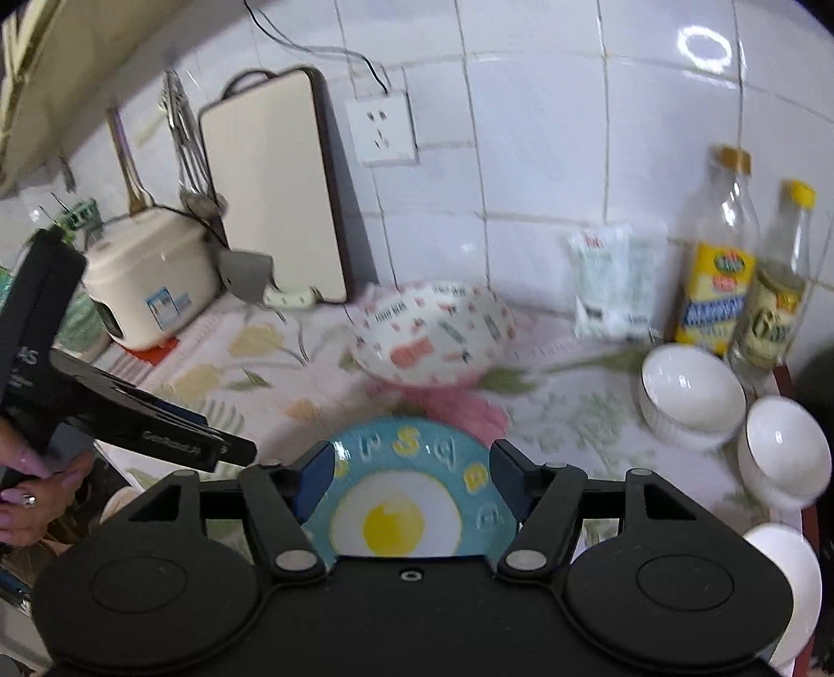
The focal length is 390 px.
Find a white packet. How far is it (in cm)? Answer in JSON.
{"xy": [615, 259], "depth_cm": 37.9}
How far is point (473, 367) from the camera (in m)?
0.428
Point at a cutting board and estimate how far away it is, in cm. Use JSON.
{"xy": [265, 137], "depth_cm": 46.5}
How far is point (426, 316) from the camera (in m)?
0.515
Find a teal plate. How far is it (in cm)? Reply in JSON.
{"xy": [412, 490], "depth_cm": 31.4}
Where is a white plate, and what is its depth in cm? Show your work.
Position in the image: (432, 335)
Endpoints: (356, 334), (513, 334)
Size in the image = 513 - 356 = 157 px
Actual size ~ 19.1 cm
Depth = focal length * actual size / size in the image = 390 * 19.1 / 157 = 47.4 cm
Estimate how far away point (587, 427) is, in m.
0.353
